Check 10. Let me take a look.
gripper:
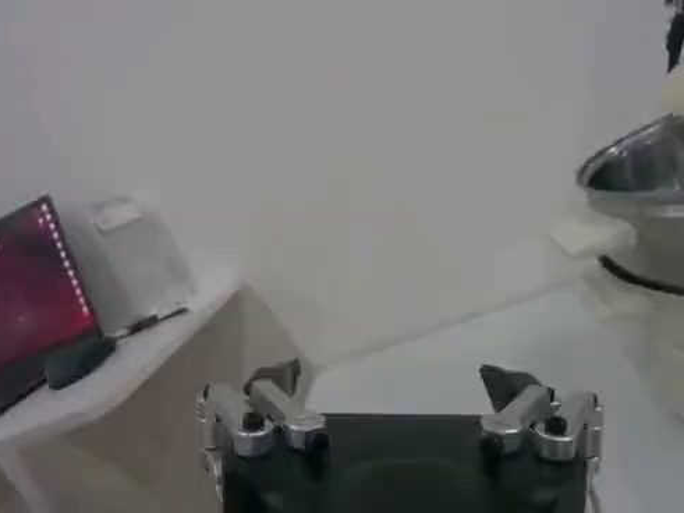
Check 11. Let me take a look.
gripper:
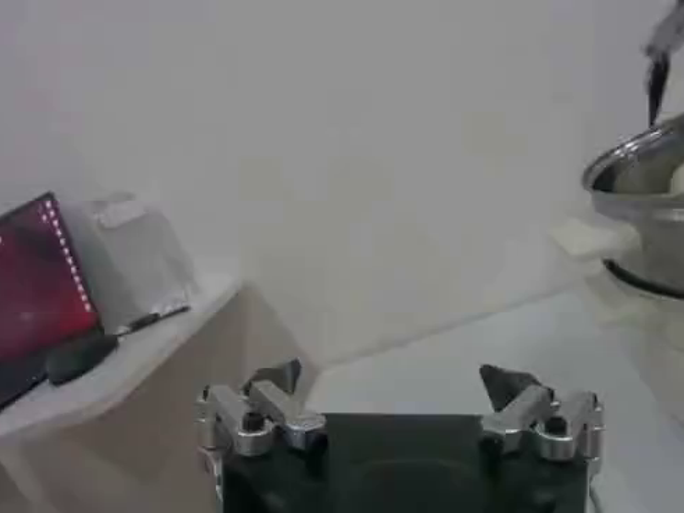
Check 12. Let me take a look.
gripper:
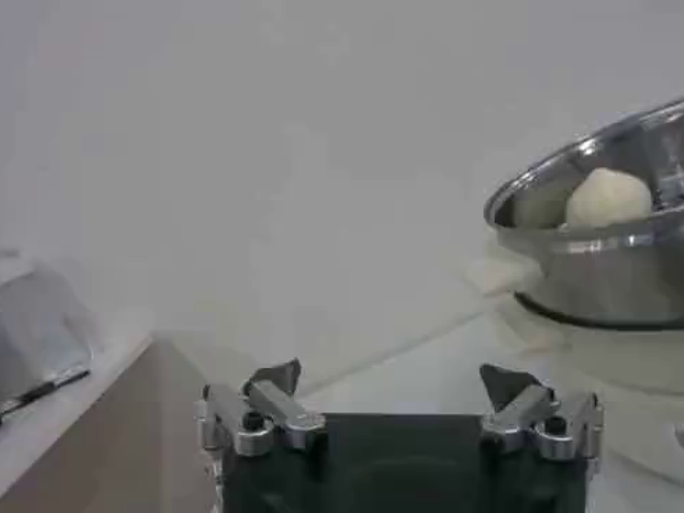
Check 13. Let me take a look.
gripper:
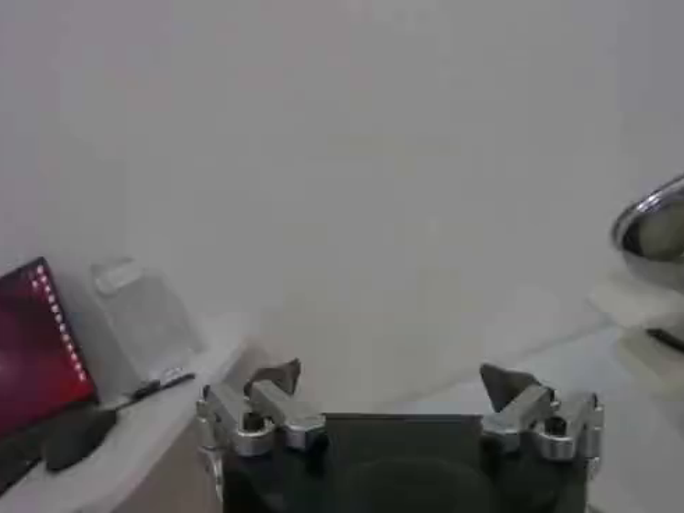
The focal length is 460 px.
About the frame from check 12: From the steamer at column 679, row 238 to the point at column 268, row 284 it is 22 in.
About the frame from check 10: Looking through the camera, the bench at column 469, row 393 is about 22 in away.
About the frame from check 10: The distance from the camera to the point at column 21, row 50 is 29 in.
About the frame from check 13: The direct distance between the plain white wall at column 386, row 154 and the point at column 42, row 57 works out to 21 in.
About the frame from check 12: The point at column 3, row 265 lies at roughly 26 in from the camera.
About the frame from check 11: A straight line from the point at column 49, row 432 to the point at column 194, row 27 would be 22 in long.
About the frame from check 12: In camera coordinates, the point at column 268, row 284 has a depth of 28 in.
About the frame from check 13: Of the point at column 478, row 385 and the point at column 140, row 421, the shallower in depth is the point at column 140, row 421.
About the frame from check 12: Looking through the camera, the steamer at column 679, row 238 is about 9 in away.
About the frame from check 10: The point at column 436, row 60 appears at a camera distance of 24 in.
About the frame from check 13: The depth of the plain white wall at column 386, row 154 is 26 in.
